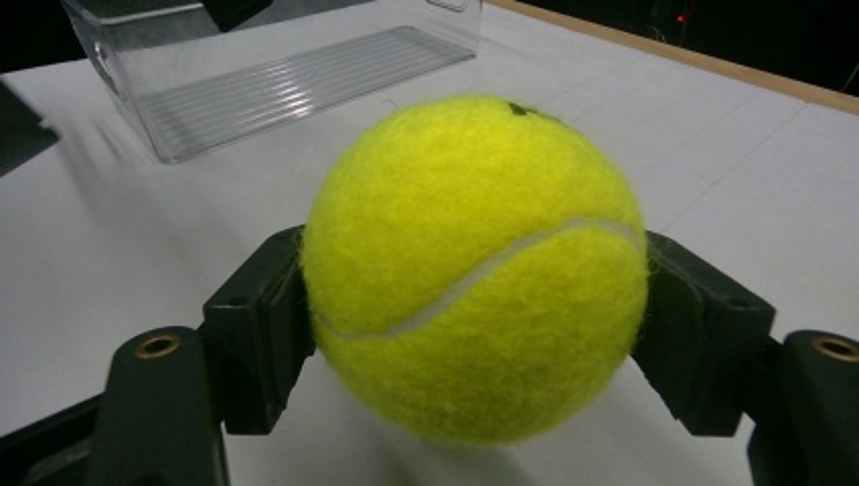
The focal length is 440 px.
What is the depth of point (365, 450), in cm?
12.7
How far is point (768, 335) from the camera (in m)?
0.07
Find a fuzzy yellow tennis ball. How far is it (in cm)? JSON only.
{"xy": [475, 262], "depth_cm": 5.3}
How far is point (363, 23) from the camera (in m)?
0.29
